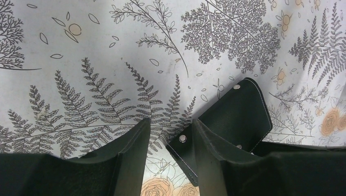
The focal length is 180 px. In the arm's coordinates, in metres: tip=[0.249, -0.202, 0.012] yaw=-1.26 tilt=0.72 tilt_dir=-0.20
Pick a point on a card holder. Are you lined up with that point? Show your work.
Card holder: at (240, 110)
Spot straight below the gripper: (167, 118)
Error right in the picture ~ 0.070 m
Error up in the picture ~ 0.004 m
Picture right, in the arm's axes = (cos(yaw), sin(yaw)) = (cos(-1.26), sin(-1.26)) = (0.306, -0.952)
Picture up, in the arm's axes = (-sin(yaw), cos(yaw)) = (0.952, 0.306)
Move = error right * picture right + error up * picture up = 0.070 * (0.306, -0.952) + 0.004 * (0.952, 0.306) = (0.025, -0.065) m
New position = tip + move = (0.249, -0.202) + (0.025, -0.065) = (0.274, -0.267) m
Distance to move = sqrt(0.025**2 + (-0.065)**2) = 0.070 m
Lined up (within 0.02 m)? 0.070 >= 0.02, so no
